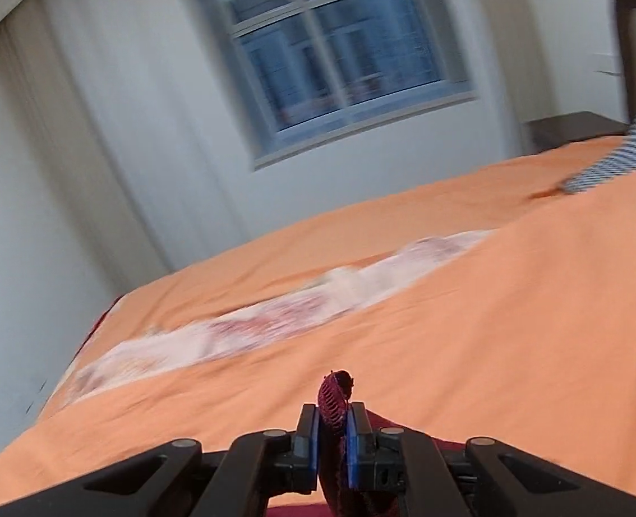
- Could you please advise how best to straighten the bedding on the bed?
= Grip an edge and pull gently to smooth it.
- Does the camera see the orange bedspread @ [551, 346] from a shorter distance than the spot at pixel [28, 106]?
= yes
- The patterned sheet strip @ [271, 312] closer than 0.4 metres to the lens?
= no
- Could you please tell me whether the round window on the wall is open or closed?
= The window is rectangular, not round, and looks closed.
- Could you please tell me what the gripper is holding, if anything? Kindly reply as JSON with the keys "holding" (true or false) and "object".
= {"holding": true, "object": "dark red fabric"}
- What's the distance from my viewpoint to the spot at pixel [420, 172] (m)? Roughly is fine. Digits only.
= 2.5
